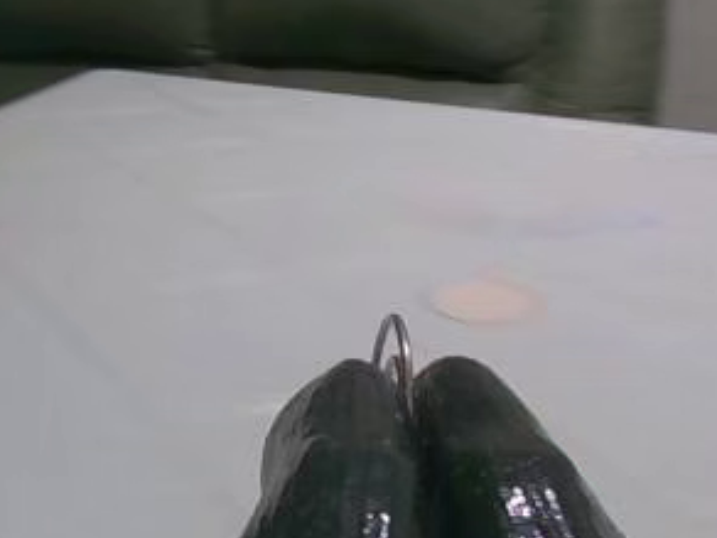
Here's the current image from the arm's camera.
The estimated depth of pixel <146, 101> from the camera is 864 mm.
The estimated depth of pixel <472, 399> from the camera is 85 mm.
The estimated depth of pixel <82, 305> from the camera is 419 mm.
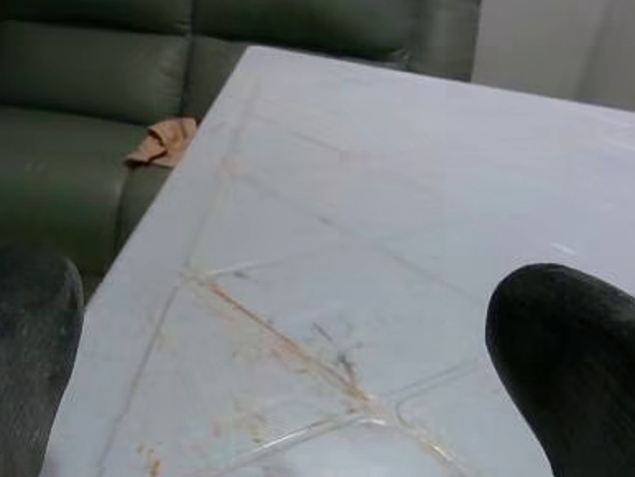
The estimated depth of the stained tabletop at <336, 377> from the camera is 281 mm.
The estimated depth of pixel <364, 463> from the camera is 240 mm.
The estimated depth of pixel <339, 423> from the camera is 256 mm.
